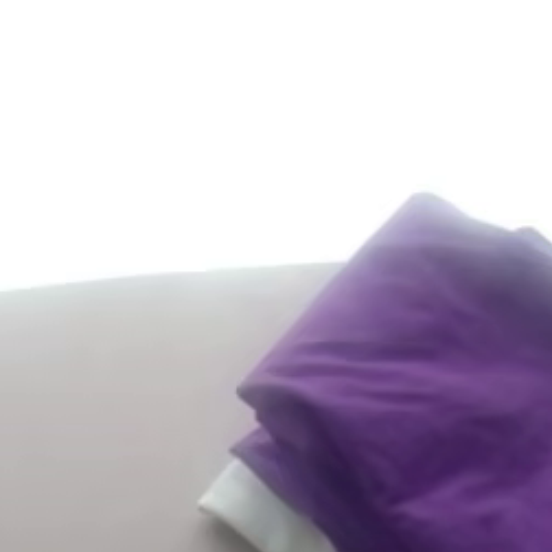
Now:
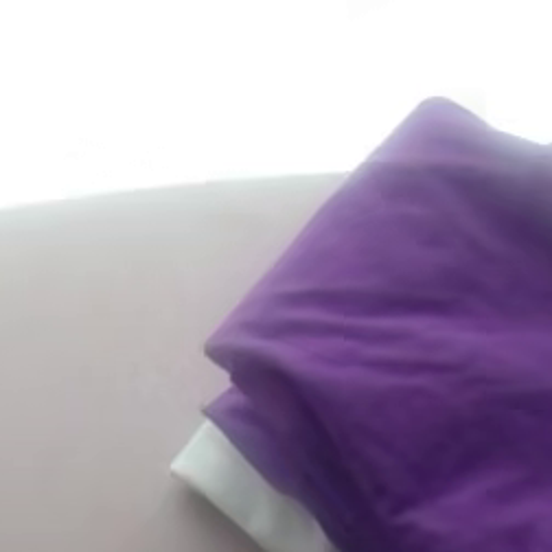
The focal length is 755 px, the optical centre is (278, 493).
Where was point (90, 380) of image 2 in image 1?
[124, 432]
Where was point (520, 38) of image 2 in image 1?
[495, 141]
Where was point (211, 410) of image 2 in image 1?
[238, 449]
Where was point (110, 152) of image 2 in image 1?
[133, 241]
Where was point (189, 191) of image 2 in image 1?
[207, 276]
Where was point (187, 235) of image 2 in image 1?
[206, 313]
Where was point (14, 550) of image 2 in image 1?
out of view
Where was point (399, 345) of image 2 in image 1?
[393, 380]
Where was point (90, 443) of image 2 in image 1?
[125, 484]
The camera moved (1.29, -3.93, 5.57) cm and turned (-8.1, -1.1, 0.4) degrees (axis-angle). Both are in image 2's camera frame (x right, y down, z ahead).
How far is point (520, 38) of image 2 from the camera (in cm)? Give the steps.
In image 1: (495, 141)
Lens distortion: too large to triangulate
Depth ≈ 44.7 cm
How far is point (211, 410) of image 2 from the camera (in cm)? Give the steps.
In image 1: (238, 449)
Lens distortion: small
Corrected for the turn = (238, 449) rotated by (8.1, 1.1, -0.4) degrees = (251, 341)
Shift in y = 341 − 410 = -69 px
Pixels from centre = 341 − 493 = -152 px
Depth = (focal length × move down − pixels from centre × move ahead) ÷ shift = (755 × (-3.93) − (-152) × 5.57) ÷ (-69) = (-2967.15 − (-846.64)) ÷ (-69) = -2120.51 ÷ (-69) = 30.7 cm
